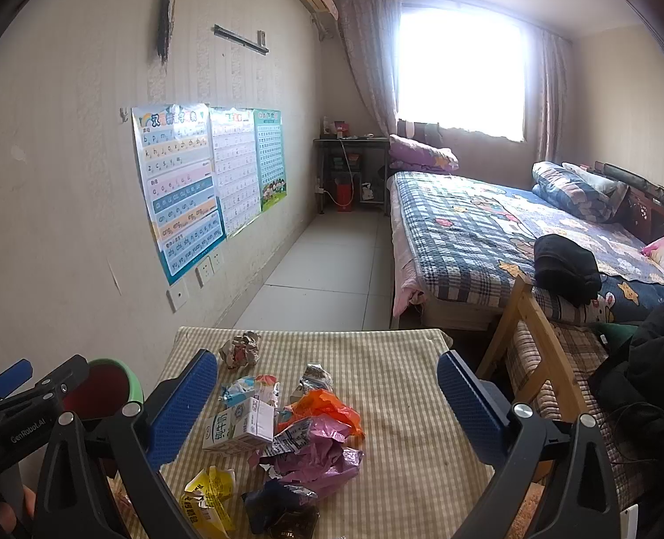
- Depth reading at the spot at (364, 157)? (Unit: millimeters) Format: JSON
- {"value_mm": 2608}
- Can you tell how far the spot at (300, 487) is from the camera? (Unit: millimeters) Format: JSON
- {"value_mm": 222}
- the camera and the spot at (554, 321) less than 900 millimetres apart? Format: JSON
- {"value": true}
- Compare the depth of the spot at (169, 172) and the spot at (532, 367); which is closer to the camera? Format: JSON
- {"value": "spot at (532, 367)"}
